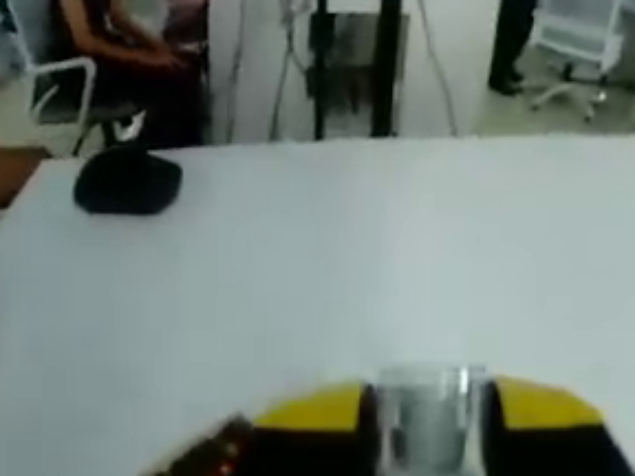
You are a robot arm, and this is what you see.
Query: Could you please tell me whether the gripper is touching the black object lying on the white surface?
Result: No, the gripper is not touching the black object.
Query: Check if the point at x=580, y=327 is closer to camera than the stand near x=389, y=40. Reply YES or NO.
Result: YES.
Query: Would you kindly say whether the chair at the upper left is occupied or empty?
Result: The chair at the upper left is occupied by a seated person.
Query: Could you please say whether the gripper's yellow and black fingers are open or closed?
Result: At least partly open
